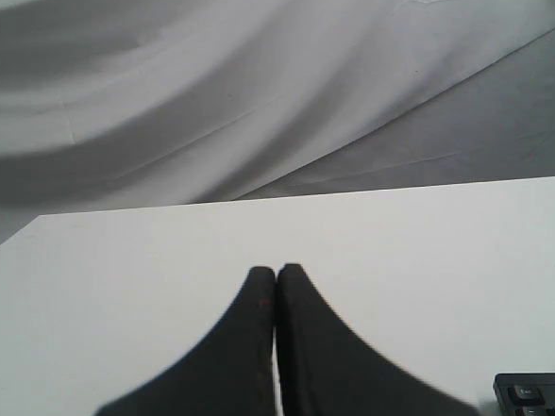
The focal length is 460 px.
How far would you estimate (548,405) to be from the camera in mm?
280

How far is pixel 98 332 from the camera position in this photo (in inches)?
17.39

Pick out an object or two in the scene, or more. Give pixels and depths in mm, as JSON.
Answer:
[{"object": "keyboard", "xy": [537, 403], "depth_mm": 281}]

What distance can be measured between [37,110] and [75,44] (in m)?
0.190

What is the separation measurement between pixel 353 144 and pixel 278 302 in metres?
1.092

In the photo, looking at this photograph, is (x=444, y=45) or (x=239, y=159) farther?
(x=239, y=159)

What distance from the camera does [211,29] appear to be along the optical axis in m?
1.031

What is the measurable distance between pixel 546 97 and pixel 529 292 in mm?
823

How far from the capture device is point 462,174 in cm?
117.2

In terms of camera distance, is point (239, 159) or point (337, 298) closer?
point (337, 298)

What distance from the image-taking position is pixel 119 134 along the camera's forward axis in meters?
1.128

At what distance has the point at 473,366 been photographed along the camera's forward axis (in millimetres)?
341

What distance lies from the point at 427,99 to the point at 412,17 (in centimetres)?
18.9

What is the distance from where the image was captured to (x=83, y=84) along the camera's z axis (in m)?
1.079

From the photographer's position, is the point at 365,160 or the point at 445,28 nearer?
the point at 445,28

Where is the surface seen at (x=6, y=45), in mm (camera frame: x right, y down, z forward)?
(-602, -361, 1023)

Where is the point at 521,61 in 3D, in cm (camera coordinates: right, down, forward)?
(53.5, -32.2, 102.8)

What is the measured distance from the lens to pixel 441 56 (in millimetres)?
1041
